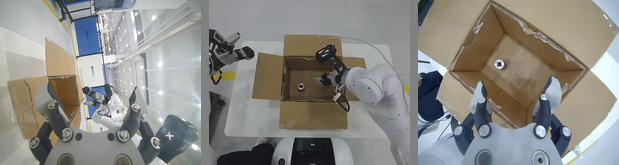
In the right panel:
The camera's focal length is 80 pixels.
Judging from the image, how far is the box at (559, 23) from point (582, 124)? ~25.0 cm
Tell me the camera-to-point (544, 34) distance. ~16.8 cm
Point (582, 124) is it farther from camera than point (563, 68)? no
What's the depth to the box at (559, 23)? ~15.5 cm
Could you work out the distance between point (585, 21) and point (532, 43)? ~13.7 cm
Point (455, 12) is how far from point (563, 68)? ~35.5 cm
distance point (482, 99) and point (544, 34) ~18.3 cm
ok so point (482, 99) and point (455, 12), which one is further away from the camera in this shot point (455, 12)
